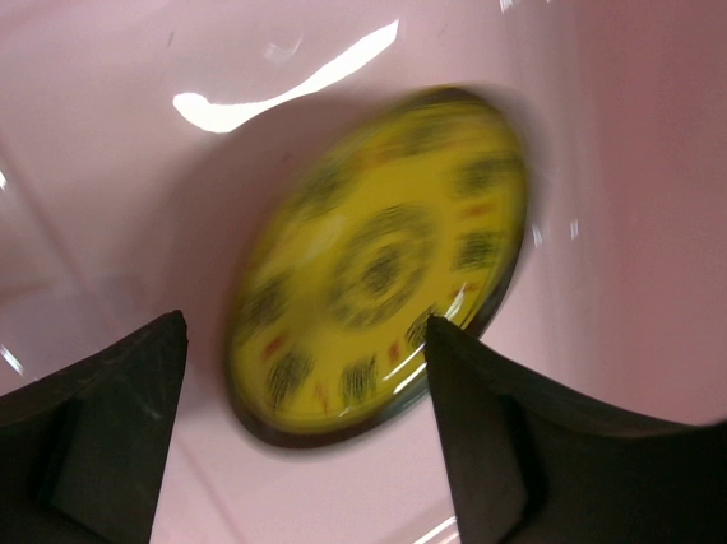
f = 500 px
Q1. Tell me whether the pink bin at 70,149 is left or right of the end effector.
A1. left

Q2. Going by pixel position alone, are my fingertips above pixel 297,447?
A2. yes

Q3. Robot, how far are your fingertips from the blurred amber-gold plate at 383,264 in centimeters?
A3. 4.6 cm

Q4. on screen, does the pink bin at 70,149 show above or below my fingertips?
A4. above

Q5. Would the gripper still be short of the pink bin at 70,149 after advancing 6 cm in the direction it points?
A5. no

